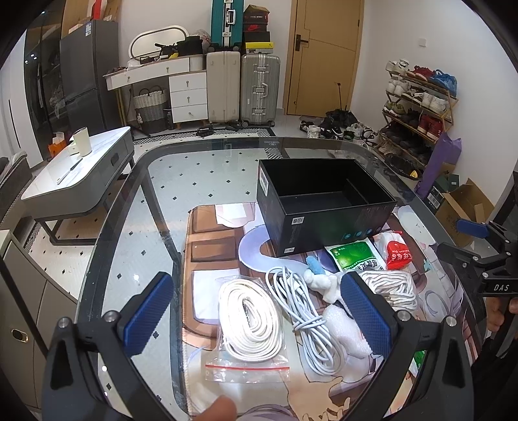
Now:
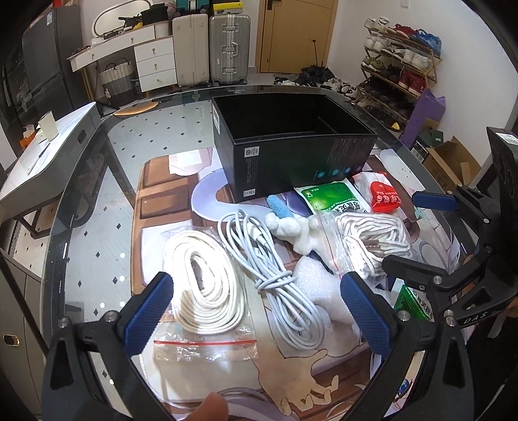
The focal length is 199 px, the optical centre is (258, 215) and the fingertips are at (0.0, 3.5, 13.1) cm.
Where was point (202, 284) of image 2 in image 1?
[251, 323]
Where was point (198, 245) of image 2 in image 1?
[248, 292]
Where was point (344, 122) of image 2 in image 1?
[369, 186]
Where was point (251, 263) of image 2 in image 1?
[292, 308]
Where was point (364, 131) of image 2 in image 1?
[386, 198]
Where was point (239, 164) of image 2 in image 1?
[286, 229]
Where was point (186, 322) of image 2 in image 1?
[235, 351]
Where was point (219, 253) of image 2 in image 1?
[265, 299]
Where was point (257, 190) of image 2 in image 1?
[296, 249]
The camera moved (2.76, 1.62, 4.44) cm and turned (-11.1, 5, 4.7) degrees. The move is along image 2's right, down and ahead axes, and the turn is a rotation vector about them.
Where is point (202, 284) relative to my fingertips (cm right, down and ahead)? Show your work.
In image 1: (251, 323)
Lens distortion: too large to triangulate
Estimated depth: about 14.3 cm
Right of the camera: about -4.3 cm
Down from the camera: about 5.4 cm
Offset = (right, down, depth) - fingertips = (-4.3, 5.4, 14.3) - (0.0, 3.5, 13.1) = (-4.3, 1.9, 1.2) cm
Between the fingers? no
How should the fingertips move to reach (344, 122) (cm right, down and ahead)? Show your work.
In image 1: (369, 186)
Lens distortion: too large to triangulate
Estimated depth: about 24.0 cm
Right of the camera: about 12.2 cm
Down from the camera: about -13.1 cm
Offset = (right, down, depth) - fingertips = (12.2, -13.1, 24.0) - (0.0, 3.5, 13.1) = (12.2, -16.6, 10.9) cm
Between the fingers? no
